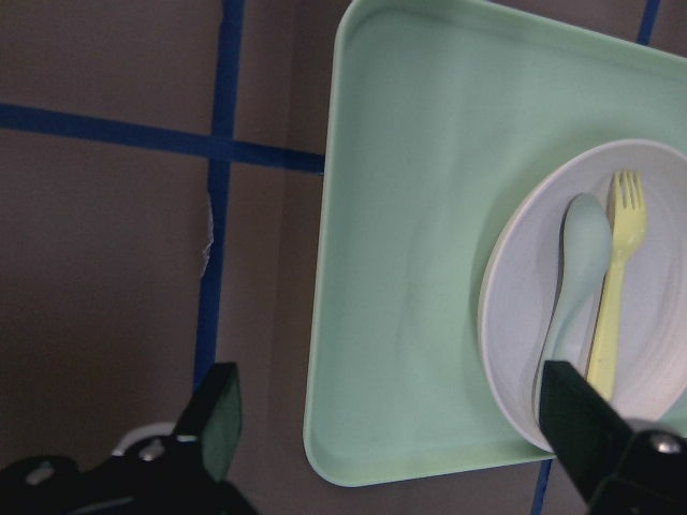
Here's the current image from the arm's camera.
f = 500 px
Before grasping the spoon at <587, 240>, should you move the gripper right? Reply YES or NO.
YES
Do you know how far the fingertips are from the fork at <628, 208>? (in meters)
0.228 meters
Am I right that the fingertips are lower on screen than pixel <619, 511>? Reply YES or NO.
NO
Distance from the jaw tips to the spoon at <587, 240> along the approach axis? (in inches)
5.9 inches
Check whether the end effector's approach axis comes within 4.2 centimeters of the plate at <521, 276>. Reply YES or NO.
NO
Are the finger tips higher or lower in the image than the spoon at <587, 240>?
lower
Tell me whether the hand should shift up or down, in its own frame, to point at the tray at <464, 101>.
up
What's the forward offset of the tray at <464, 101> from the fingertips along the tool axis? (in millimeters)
136 millimeters
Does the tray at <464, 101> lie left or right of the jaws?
right
